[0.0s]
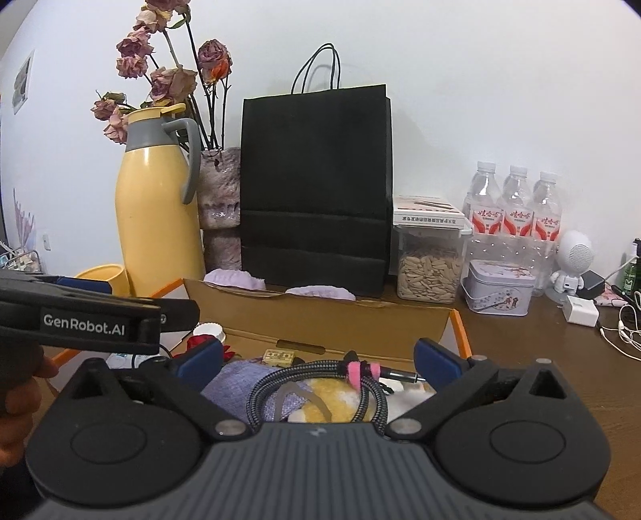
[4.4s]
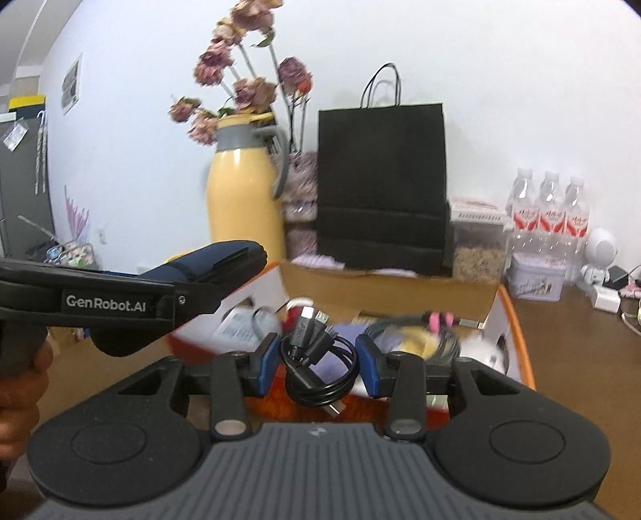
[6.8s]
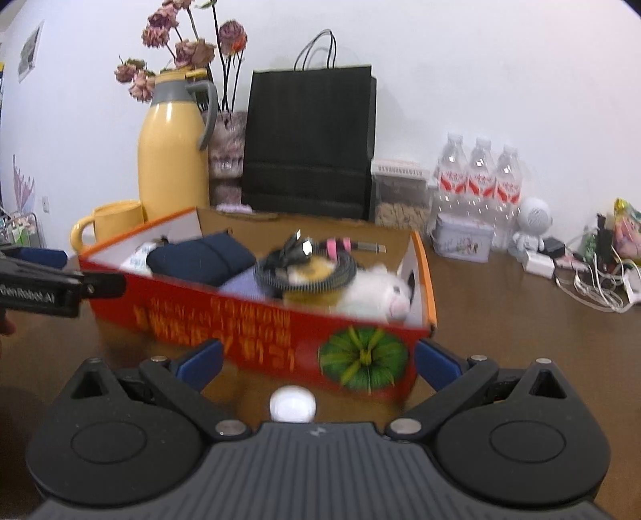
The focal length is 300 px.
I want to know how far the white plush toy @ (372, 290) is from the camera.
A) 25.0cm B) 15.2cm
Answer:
A
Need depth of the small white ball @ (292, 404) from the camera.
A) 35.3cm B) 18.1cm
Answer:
B
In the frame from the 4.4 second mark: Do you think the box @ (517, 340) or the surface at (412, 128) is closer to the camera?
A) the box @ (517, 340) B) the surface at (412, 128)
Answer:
A
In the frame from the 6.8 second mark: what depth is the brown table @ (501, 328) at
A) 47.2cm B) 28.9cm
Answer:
B
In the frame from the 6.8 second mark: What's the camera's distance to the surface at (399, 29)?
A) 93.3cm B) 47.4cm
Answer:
B
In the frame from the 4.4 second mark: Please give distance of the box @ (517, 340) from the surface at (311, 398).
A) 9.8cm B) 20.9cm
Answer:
B
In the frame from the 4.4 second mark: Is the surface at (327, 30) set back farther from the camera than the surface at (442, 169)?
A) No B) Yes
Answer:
B
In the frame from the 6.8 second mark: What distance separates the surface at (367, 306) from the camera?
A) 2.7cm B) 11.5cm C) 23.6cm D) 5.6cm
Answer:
C
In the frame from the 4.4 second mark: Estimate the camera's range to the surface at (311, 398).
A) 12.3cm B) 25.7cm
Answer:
A
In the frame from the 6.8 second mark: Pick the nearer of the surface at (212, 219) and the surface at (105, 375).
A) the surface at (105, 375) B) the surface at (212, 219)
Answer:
A
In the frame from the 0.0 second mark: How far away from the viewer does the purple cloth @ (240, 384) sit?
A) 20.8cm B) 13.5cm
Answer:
A
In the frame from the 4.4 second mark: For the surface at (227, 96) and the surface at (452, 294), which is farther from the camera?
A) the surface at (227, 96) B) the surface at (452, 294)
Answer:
A
